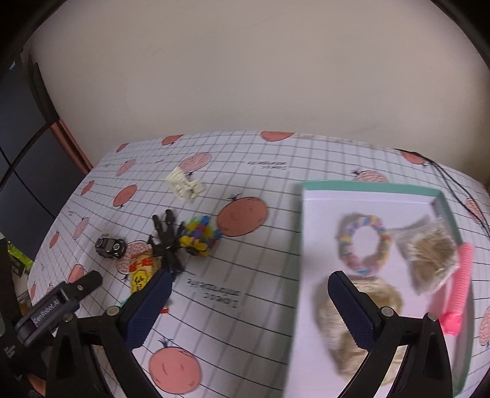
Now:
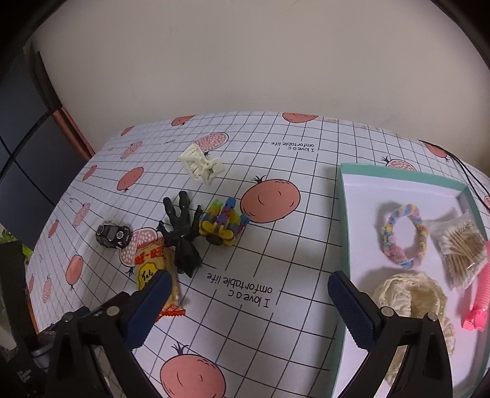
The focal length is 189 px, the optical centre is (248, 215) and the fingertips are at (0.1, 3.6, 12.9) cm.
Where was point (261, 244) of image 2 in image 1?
[232, 254]
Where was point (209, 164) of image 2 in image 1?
[190, 185]
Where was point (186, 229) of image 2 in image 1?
[170, 242]
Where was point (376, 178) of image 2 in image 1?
[340, 192]
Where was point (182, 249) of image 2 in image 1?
[166, 259]
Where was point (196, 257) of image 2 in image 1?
[178, 266]
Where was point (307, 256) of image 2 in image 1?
[271, 264]
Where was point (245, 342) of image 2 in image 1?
[217, 337]
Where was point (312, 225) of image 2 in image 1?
[277, 238]
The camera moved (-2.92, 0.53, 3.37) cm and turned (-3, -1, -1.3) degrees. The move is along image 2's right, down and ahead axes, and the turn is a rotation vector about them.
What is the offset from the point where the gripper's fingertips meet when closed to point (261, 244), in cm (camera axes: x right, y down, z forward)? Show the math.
Same point in image 1: (232, 254)
Lens distortion: small
Corrected for the turn = (232, 254) rotated by (3, 1, 1.3) degrees = (235, 243)
Shift in x = 235 - 261 = -26 px
Pixels from centre = 235 - 248 = -13 px
Depth = (focal length * move right - pixels from centre * move ahead) / shift = (189 * (-2.92) - (-13) * 3.37) / (-26) = (-551.88 - (-43.81)) / (-26) = -508.07 / (-26) = 19.5 cm
Right of the camera = (x - centre x) * depth / focal length = (261 - 248) * 19.5 / 189 = 1.3 cm
Down from the camera = (y - centre y) * depth / focal length = (244 - 215) * 19.5 / 189 = 3.0 cm
From the fingertips = (right, down, depth) - fingertips = (1.3, 3.0, 19.5) - (0.1, 3.6, 12.9) = (1.2, -0.6, 6.6) cm
Between the fingers? no
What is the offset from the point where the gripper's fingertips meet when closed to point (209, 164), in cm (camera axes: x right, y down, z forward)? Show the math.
Same point in image 1: (190, 185)
Lens distortion: too large to triangulate
Depth by eye: about 22.4 cm
Right of the camera: about -4.8 cm
Down from the camera: about -6.4 cm
From the fingertips = (right, down, depth) - fingertips = (-4.8, -6.4, 22.4) - (0.1, 3.6, 12.9) = (-4.9, -10.0, 9.5) cm
Between the fingers? no
